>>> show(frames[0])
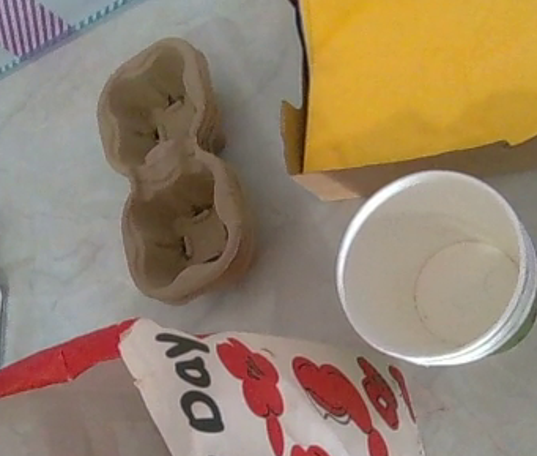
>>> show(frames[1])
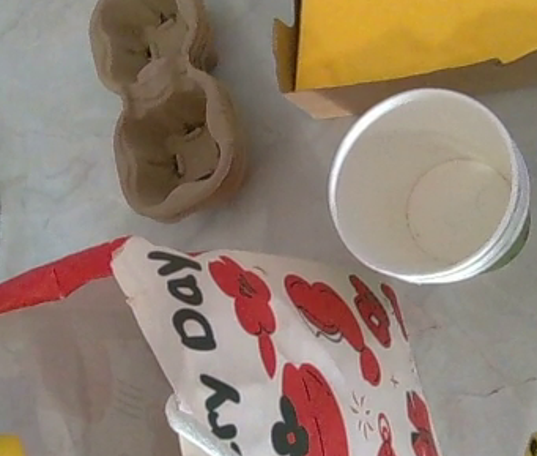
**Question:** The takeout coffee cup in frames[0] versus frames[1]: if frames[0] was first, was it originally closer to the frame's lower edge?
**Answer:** yes

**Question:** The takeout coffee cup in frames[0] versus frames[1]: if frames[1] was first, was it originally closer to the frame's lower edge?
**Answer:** no

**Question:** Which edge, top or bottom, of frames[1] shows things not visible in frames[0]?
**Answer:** bottom

